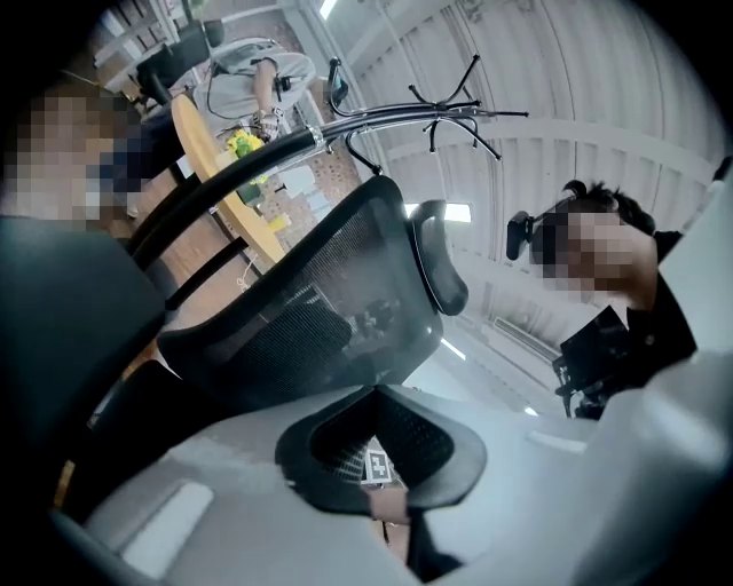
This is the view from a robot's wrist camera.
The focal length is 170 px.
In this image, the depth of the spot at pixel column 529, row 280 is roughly 153.6 centimetres.
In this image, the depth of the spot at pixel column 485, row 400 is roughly 278.4 centimetres.
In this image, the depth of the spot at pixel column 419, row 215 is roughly 35.1 centimetres.
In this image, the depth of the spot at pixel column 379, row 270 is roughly 34.1 centimetres.
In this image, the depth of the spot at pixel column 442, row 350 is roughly 376.6 centimetres.
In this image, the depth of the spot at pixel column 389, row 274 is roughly 35.9 centimetres.
